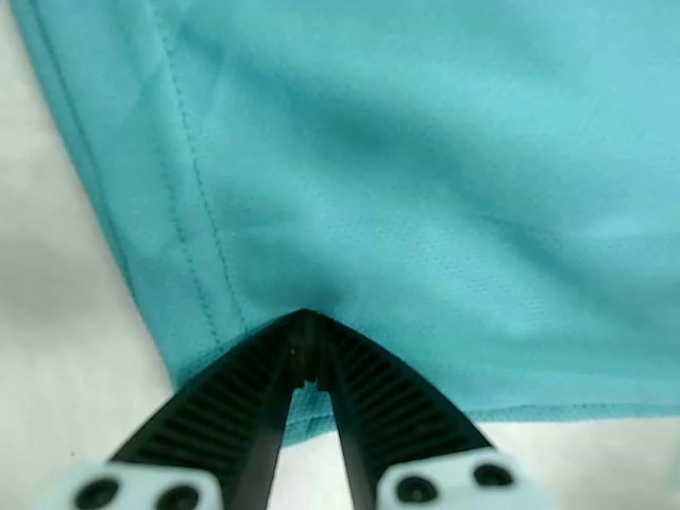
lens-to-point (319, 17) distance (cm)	9.8
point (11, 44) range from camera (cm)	9.4
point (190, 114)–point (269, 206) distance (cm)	2.6
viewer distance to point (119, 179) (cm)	10.5
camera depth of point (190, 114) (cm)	10.3
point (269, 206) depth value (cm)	11.0
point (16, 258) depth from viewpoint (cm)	11.1
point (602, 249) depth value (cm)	11.9
